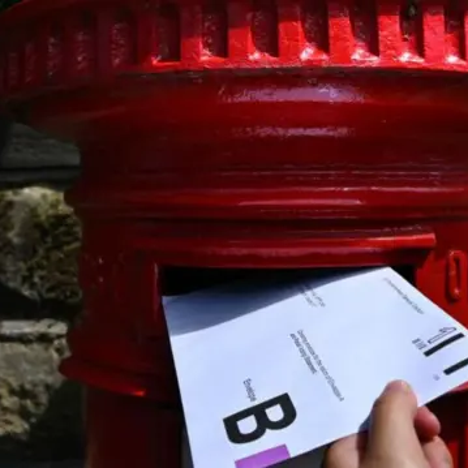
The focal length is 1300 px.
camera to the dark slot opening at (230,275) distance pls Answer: Roughly 122.7 centimeters
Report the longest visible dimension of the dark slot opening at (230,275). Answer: Roughly 24.0 centimeters
